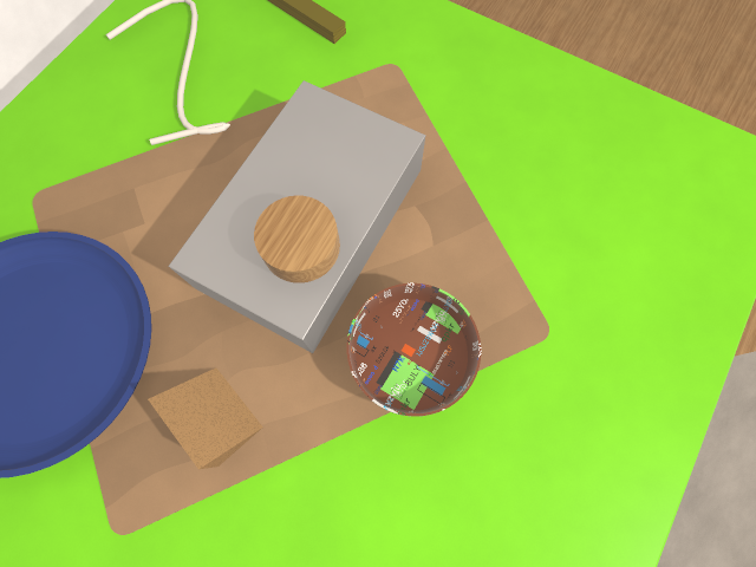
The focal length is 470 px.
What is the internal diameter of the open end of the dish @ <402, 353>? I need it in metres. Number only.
0.083

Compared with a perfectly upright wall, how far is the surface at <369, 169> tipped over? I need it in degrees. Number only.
90

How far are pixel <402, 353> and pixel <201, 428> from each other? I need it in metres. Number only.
0.136

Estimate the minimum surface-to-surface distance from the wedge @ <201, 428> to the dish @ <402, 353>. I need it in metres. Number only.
0.070

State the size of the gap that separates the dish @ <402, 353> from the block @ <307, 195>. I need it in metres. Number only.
0.018

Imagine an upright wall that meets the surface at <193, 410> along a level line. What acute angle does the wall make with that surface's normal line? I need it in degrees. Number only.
44

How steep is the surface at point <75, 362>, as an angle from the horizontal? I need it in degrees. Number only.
0

